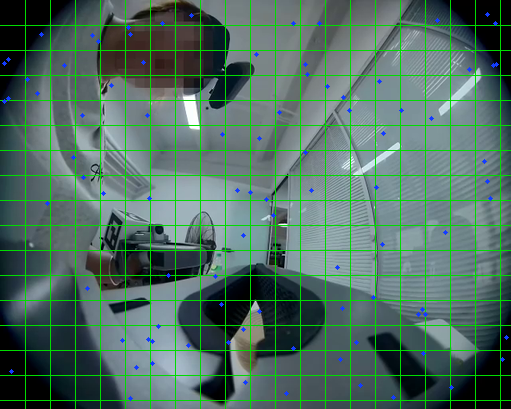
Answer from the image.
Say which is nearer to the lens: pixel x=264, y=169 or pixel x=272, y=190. Should be pixel x=272, y=190.
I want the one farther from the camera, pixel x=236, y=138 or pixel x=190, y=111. Pixel x=236, y=138, by depth.
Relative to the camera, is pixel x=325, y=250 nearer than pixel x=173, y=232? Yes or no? Yes.
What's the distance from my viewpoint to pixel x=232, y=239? 2.22 m or so.
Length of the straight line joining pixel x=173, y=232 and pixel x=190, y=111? They're about 2.12 m apart.
